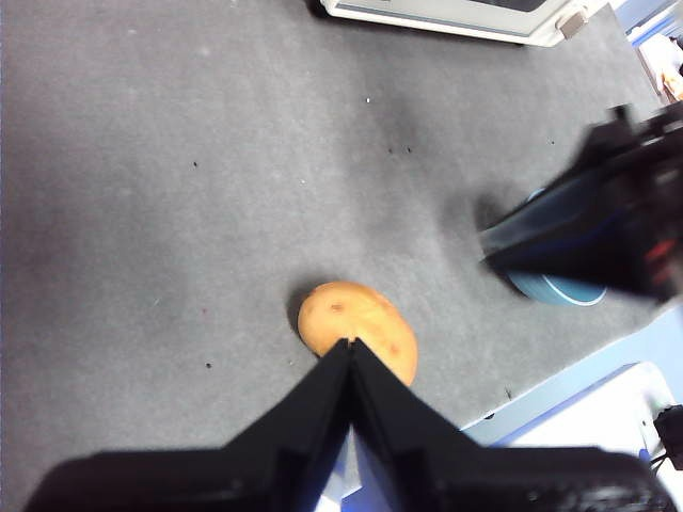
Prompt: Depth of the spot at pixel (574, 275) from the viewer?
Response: 29.3cm from the camera.

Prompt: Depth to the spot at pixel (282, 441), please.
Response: 8.1cm.

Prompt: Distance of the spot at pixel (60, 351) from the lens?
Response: 27.5cm or so.

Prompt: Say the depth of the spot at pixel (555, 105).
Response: Close to 64.9cm.

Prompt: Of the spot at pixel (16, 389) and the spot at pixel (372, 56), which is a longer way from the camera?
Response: The more distant is the spot at pixel (372, 56).

